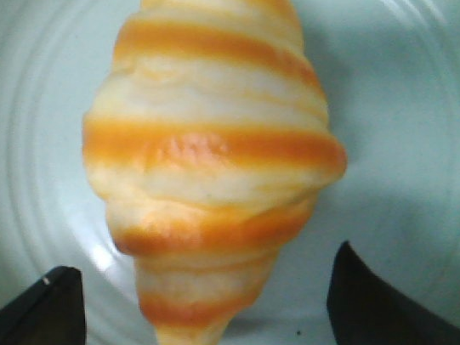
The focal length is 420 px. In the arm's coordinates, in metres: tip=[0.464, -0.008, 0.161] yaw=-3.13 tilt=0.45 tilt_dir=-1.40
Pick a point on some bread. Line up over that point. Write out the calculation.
Bread: pixel (212, 153)
Where the gripper would land: (207, 290)
Offset right in the picture ≈ 0.003 m
Offset up in the picture ≈ 0.038 m
Picture right, in the arm's axes = (cos(yaw), sin(yaw)) = (cos(-3.13), sin(-3.13)) = (-1.000, -0.012)
Picture up, in the arm's axes = (-sin(yaw), cos(yaw)) = (0.012, -1.000)
Move = offset right · picture right + offset up · picture up = 0.003 · (-1.000, -0.012) + 0.038 · (0.012, -1.000) = (-0.003, -0.038) m
New position = tip + move = (0.464, -0.008) + (-0.003, -0.038) = (0.461, -0.046) m
Length of the move = √((-0.003)² + (-0.038)²) = 0.038 m
Already lined up (within 0.02 m)? 0.038 ≥ 0.02, so no
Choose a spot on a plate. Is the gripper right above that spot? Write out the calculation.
Plate: pixel (388, 47)
Where the gripper would land: (207, 290)
Offset right in the picture ≈ 0.065 m
Offset up in the picture ≈ 0.080 m
Picture right, in the arm's axes = (cos(yaw), sin(yaw)) = (cos(-3.13), sin(-3.13)) = (-1.000, -0.012)
Picture up, in the arm's axes = (-sin(yaw), cos(yaw)) = (0.012, -1.000)
Move = offset right · picture right + offset up · picture up = 0.065 · (-1.000, -0.012) + 0.080 · (0.012, -1.000) = (-0.064, -0.081) m
New position = tip + move = (0.464, -0.008) + (-0.064, -0.081) = (0.400, -0.089) m
Length of the move = √((-0.064)² + (-0.081)²) = 0.103 m
Lined up (within 0.02 m)? 0.103 ≥ 0.02, so no
